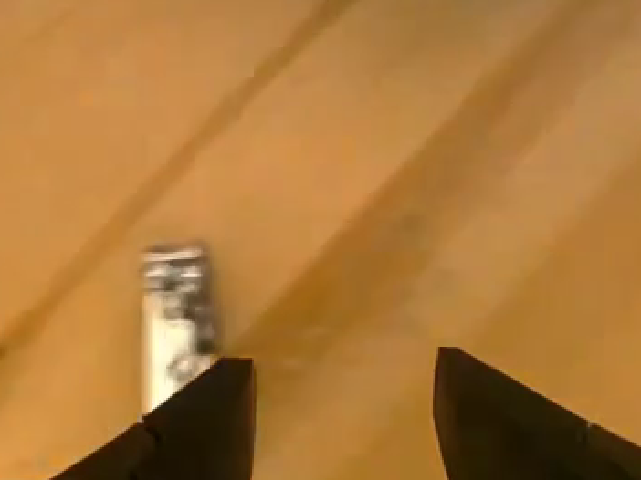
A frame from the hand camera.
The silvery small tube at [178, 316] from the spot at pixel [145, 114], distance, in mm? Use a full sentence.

The distance separating the silvery small tube at [178, 316] and the spot at pixel [145, 114] is roughly 57mm.

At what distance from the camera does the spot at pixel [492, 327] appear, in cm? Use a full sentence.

From the viewpoint of this photo, the spot at pixel [492, 327] is 18cm away.

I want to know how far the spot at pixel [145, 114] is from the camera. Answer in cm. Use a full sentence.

The camera is separated from the spot at pixel [145, 114] by 16cm.

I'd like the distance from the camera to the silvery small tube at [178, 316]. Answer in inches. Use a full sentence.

Seen from the camera, the silvery small tube at [178, 316] lies at a depth of 6in.

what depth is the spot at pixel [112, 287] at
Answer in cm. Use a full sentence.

Measured from the camera, the spot at pixel [112, 287] is 16cm away.

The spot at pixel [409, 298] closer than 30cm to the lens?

Yes

